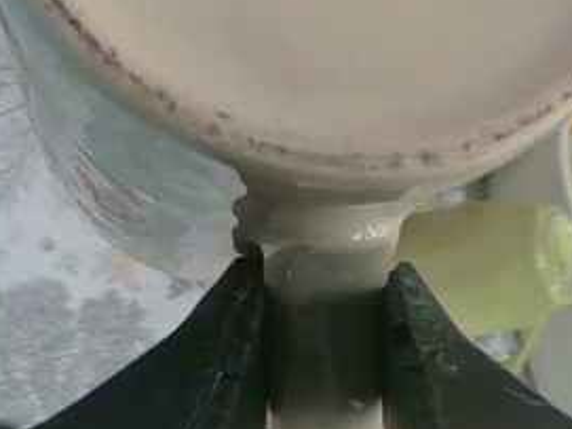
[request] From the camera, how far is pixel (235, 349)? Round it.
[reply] 0.11m
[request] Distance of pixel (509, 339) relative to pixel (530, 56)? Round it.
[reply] 0.61m
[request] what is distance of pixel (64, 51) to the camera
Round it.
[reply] 0.09m
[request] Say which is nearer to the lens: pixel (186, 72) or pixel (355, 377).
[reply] Pixel (186, 72)
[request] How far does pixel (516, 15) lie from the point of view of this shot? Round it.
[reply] 0.09m
